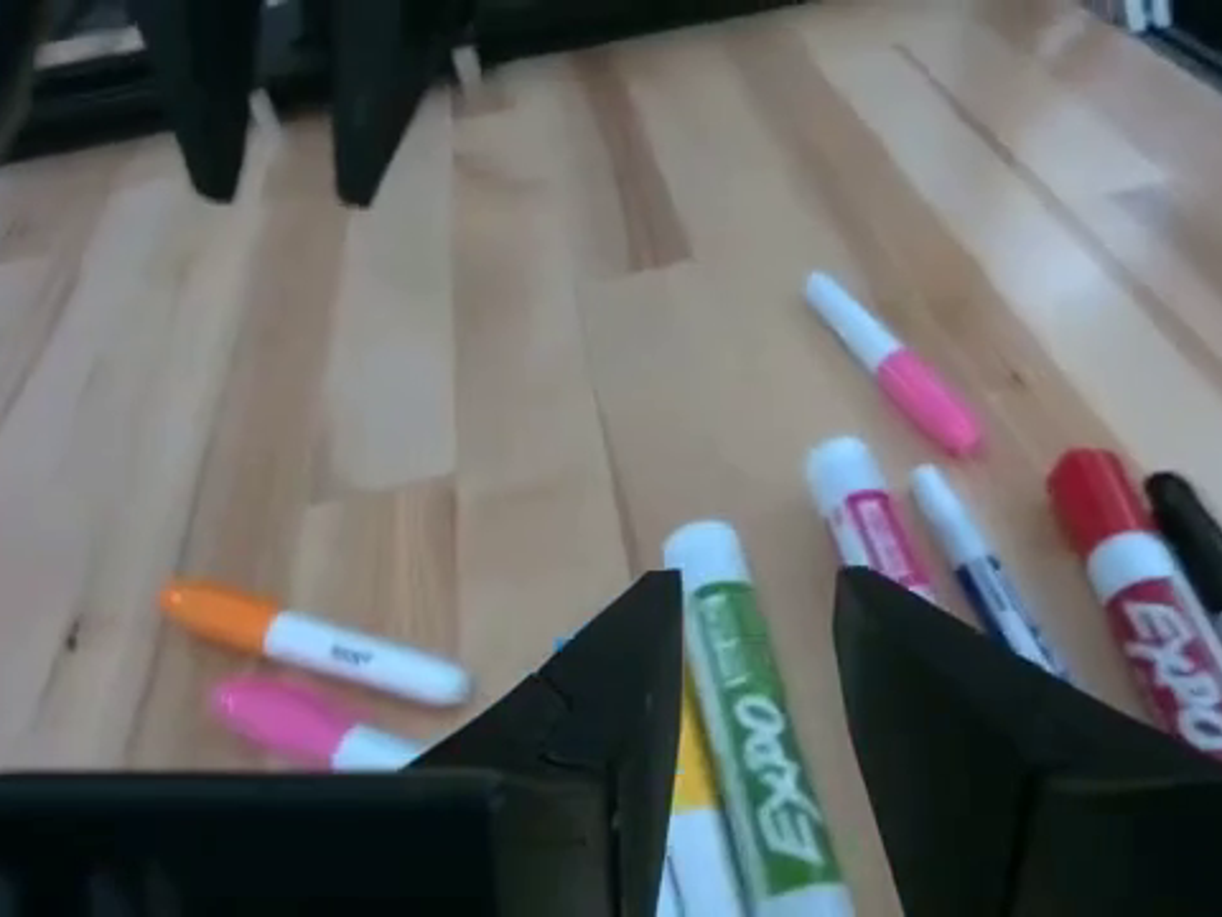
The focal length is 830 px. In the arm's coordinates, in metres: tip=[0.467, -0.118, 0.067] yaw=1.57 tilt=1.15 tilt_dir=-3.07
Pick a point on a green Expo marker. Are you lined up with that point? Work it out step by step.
Green Expo marker: at (747, 727)
Spot straight below the gripper: (798, 794)
Error right in the image: about -0.008 m
Error up in the image: about 0.013 m
Image right, in the arm's axes = (cos(yaw), sin(yaw)) = (cos(1.57), sin(1.57)) = (0.001, 1.000)
Image up, in the arm's axes = (-sin(yaw), cos(yaw)) = (-1.000, 0.001)
Move = error right * image right + error up * image up = -0.008 * (0.001, 1.000) + 0.013 * (-1.000, 0.001) = (-0.013, -0.008) m
Goal = tip + move = (0.467, -0.118) + (-0.013, -0.008) = (0.454, -0.126) m
Distance to move = sqrt((-0.013)^2 + (-0.008)^2) = 0.015 m
Lined up (within 0.02 m)? 0.015 < 0.02, so yes
